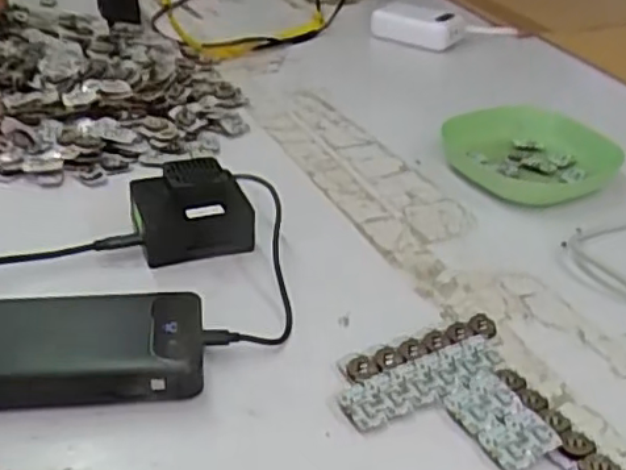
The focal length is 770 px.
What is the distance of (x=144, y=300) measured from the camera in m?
0.468

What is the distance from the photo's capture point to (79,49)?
2.606 feet

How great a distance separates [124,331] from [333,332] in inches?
5.05

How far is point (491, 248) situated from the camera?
581 millimetres

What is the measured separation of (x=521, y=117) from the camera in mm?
723

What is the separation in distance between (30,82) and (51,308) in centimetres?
34.8

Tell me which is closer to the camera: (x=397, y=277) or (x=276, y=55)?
(x=397, y=277)

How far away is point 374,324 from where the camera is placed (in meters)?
0.494

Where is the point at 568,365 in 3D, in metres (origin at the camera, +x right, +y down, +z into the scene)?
(0.159, 0.081, 0.476)

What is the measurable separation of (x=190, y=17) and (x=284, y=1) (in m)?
0.201

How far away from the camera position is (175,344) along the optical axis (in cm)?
43.7

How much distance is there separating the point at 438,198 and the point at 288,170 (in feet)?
0.426

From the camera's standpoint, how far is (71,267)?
0.528m

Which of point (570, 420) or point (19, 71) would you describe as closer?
point (570, 420)

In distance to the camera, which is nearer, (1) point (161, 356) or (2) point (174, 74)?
(1) point (161, 356)

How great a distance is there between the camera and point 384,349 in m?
0.469

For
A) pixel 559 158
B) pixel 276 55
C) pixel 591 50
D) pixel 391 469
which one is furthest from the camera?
pixel 591 50

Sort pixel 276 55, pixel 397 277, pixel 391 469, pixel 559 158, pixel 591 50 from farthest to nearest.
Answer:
pixel 591 50 → pixel 276 55 → pixel 559 158 → pixel 397 277 → pixel 391 469

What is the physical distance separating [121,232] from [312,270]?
135mm

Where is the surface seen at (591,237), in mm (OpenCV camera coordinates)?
(221, 2, 607)

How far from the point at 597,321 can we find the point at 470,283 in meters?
0.089

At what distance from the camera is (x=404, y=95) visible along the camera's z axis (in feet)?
2.928

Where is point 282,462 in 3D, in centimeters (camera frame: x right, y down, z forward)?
(-1.6, 11.6, 39.5)
